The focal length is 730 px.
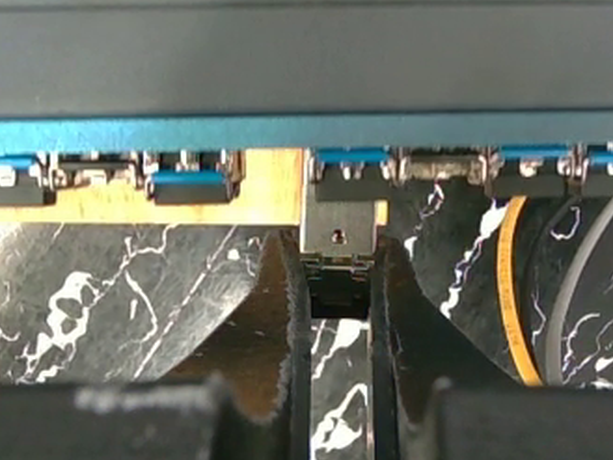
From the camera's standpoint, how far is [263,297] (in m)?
0.110

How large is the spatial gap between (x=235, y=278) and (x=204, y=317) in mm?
29

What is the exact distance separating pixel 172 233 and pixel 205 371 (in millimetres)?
349

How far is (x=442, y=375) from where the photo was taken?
0.081 meters

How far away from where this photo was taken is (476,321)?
0.436 metres

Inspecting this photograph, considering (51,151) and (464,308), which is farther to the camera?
(464,308)

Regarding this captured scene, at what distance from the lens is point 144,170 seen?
0.377ft

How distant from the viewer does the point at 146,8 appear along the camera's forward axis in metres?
0.103

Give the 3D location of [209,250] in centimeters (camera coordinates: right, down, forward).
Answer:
(-5.5, 1.1, 42.8)

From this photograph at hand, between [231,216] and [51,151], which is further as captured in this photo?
[231,216]

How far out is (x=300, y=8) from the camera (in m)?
0.103

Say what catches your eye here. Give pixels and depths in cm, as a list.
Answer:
- small silver plug [338,239]: 13.2 cm

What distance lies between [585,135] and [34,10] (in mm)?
82

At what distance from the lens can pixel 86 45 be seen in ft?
0.340

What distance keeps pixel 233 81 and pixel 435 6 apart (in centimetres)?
3.1

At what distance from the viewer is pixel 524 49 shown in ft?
0.337

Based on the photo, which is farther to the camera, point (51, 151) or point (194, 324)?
point (194, 324)

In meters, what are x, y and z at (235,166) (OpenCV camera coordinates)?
(-0.011, -0.010, 0.117)
